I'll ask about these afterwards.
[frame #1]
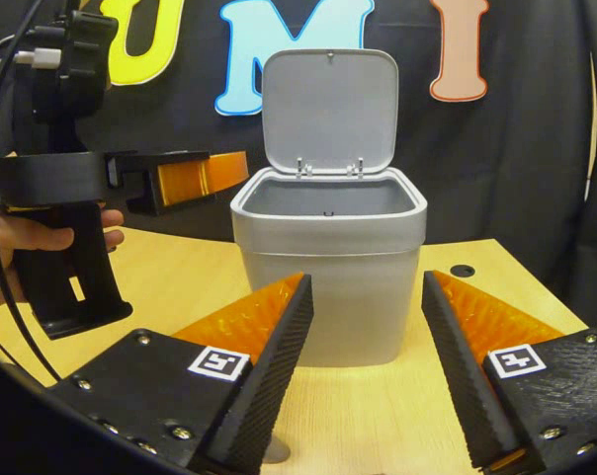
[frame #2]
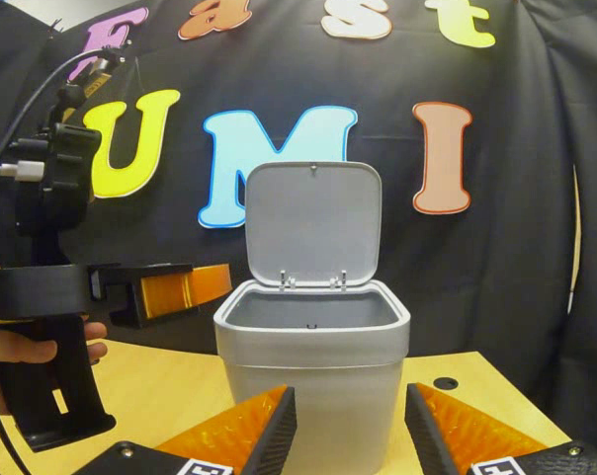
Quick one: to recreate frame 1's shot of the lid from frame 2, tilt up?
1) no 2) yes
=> 1
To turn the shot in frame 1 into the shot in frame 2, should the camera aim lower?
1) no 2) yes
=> 1
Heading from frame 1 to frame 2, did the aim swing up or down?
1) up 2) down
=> 1
